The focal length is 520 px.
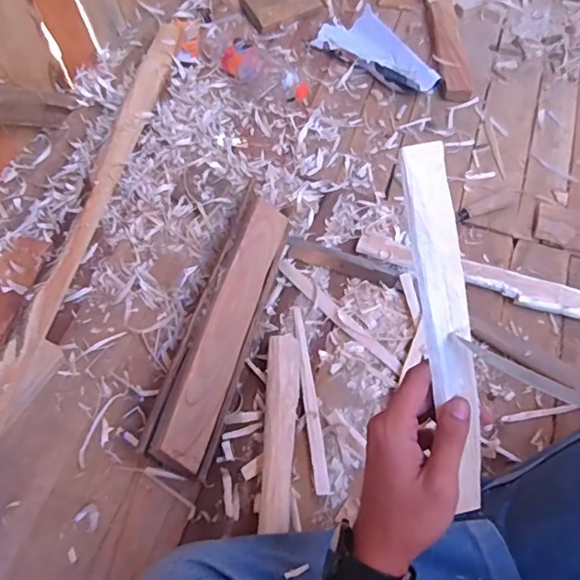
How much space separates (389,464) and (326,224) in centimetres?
54.3

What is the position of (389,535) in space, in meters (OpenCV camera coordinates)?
(0.065, 0.158, 0.339)

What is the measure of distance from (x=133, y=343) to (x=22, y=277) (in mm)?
186

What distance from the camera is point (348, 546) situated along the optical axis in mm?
353

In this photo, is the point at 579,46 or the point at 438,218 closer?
the point at 438,218

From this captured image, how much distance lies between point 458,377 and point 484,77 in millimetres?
849

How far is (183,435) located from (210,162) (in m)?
0.47

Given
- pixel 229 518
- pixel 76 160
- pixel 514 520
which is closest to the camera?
pixel 514 520

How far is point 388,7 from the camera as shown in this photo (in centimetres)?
113.1

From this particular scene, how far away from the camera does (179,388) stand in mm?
637

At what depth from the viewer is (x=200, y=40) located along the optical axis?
1.03m

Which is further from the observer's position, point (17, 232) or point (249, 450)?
point (17, 232)

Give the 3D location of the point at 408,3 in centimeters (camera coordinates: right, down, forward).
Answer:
(25.3, -61.3, 112.2)

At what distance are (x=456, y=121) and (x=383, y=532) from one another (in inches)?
31.98

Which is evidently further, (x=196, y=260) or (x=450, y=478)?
(x=196, y=260)

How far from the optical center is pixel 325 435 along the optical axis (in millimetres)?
673

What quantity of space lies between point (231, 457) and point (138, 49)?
0.77 meters

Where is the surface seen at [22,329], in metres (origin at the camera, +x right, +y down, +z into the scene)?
(-0.347, 0.051, 0.680)

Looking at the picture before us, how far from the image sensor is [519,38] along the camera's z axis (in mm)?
1076

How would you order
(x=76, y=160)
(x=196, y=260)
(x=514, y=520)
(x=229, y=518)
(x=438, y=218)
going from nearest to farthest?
1. (x=438, y=218)
2. (x=514, y=520)
3. (x=229, y=518)
4. (x=196, y=260)
5. (x=76, y=160)

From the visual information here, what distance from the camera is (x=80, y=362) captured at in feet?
2.33

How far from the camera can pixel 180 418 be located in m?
0.62

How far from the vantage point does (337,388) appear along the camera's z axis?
27.85 inches
